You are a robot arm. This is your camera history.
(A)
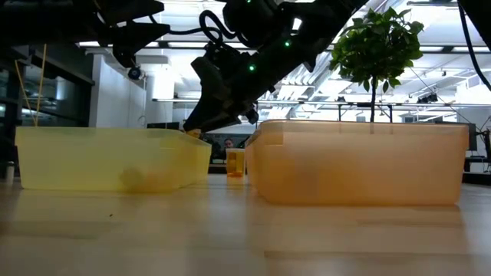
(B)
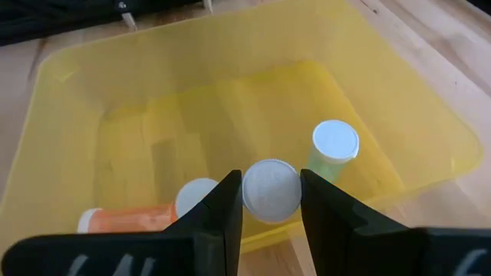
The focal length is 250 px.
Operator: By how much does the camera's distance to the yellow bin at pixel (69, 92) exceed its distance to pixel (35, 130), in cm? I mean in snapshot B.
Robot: 4.2 centimetres
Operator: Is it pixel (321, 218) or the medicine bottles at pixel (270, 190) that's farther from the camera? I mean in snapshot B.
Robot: the medicine bottles at pixel (270, 190)
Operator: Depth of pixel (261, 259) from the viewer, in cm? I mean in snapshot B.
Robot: 16.9 centimetres
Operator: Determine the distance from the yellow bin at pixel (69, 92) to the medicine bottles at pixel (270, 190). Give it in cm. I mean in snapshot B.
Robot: 20.2 centimetres
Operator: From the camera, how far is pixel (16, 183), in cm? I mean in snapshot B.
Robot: 14.1 centimetres
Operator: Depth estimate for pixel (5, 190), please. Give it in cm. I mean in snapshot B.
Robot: 13.5 centimetres
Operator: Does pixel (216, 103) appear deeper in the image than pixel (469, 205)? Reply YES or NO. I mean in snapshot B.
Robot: YES
